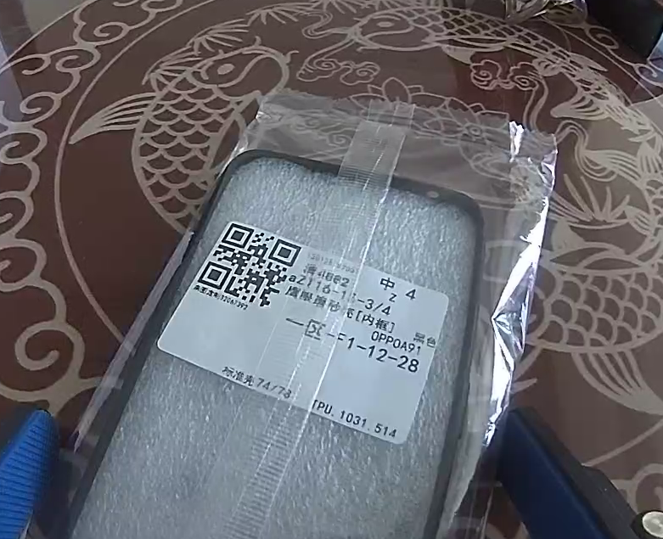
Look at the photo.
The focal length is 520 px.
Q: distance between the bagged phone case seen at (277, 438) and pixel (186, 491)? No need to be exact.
The distance separating the bagged phone case seen at (277, 438) and pixel (186, 491) is roughly 2 centimeters.
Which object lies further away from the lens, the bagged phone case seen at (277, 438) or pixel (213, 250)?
Given the bagged phone case seen at (277, 438) and pixel (213, 250), the farther one from the lens is pixel (213, 250).
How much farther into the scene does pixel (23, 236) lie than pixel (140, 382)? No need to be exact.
Along the optical axis, pixel (23, 236) lies beyond pixel (140, 382) by 3 centimeters.
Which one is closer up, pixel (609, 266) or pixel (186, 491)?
Of pixel (609, 266) and pixel (186, 491), the lower depth value goes to pixel (186, 491).
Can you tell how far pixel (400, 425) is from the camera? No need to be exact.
The distance from the camera to pixel (400, 425) is 10 centimeters.
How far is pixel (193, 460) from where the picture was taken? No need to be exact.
The distance between the lens and pixel (193, 460) is 10 centimeters.
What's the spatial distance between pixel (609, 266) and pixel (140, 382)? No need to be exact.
The estimated distance from pixel (140, 382) to pixel (609, 266) is 14 centimeters.
